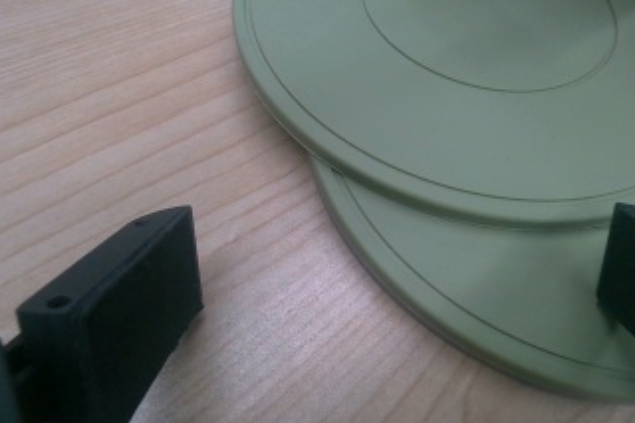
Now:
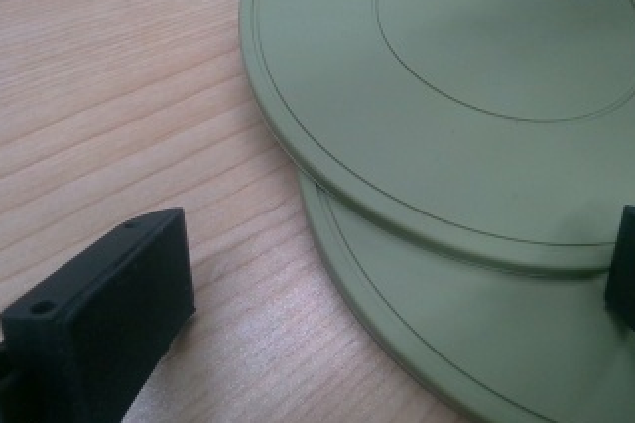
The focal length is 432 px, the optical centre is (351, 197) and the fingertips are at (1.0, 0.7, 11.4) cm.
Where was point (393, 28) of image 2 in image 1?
[379, 13]
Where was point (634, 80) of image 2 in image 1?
[605, 48]
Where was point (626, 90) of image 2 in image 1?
[599, 57]
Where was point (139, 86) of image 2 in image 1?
[150, 67]
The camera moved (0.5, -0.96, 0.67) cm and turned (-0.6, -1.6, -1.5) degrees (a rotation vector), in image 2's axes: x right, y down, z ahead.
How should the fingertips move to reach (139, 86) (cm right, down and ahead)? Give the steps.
Same point in image 1: (150, 67)
Lens distortion: small
Without the rotation = (150, 67) rotated by (0.6, 1.6, 1.5) degrees = (167, 59)
Disparity in x = 167 − 139 = 28 px
Pixels from centre = 167 − 351 = -184 px
Depth = (focal length × move right − pixels from centre × move ahead) ÷ disparity = (432 × 0.5 − (-184) × 0.67) ÷ 28 = (216 − (-123.28)) ÷ 28 = 339.28 ÷ 28 = 12.1 cm
Right of the camera = (x − centre x) × depth ÷ focal length = (139 − 351) × 12.1 ÷ 432 = -5.9 cm
Down from the camera = (y − centre y) × depth ÷ focal length = (86 − 197) × 12.1 ÷ 432 = -3.1 cm
Offset = (right, down, depth) − fingertips = (-5.9, -3.1, 12.1) − (1.0, 0.7, 11.4) = (-6.9, -3.8, 0.7) cm
Is that point where the fingertips would close? no
